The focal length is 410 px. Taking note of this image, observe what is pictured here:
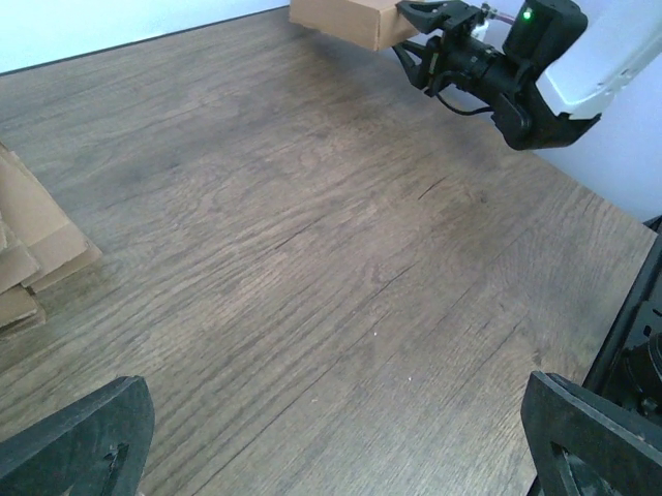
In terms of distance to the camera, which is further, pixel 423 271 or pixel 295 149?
pixel 295 149

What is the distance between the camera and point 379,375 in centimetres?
34.9

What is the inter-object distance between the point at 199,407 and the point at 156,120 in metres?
0.352

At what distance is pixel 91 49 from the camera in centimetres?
57.1

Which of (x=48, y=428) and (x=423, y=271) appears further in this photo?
(x=423, y=271)

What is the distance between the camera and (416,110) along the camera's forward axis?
0.612 metres

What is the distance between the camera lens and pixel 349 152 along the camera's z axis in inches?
20.50

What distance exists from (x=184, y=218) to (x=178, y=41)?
352mm

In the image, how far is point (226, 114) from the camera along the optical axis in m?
0.520

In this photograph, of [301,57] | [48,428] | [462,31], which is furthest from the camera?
[301,57]

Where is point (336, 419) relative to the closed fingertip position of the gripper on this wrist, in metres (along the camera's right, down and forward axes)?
(0.001, 0.098, 0.225)

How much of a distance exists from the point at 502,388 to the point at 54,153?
1.672 ft

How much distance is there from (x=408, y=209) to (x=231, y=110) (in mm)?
265

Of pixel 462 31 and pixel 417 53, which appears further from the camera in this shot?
pixel 417 53

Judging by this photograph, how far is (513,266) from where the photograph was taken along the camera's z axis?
0.456 meters

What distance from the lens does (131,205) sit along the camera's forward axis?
1.333 ft

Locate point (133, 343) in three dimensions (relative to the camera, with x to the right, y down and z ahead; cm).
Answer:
(-16.2, 7.4, 32.5)

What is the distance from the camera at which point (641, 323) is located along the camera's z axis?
1.399 ft

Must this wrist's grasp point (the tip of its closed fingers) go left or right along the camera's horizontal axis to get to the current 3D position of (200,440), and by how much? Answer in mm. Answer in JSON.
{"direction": "left", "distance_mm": 99}

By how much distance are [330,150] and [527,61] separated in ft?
0.792

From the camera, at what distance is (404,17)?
20.47 inches

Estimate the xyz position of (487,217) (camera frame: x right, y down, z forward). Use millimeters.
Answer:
(188, -42, 498)

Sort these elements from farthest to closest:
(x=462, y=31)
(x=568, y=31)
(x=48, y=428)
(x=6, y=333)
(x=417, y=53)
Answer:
(x=417, y=53) > (x=462, y=31) > (x=568, y=31) > (x=6, y=333) > (x=48, y=428)

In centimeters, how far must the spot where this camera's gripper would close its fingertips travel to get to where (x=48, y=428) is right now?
5.6

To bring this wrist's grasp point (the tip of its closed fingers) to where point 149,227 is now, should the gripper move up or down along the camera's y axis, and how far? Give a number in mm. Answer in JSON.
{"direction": "up", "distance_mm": 58}

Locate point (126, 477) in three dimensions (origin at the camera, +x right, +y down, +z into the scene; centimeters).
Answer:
(-4.4, 4.8, 8.4)

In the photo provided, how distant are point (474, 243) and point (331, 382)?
0.786ft
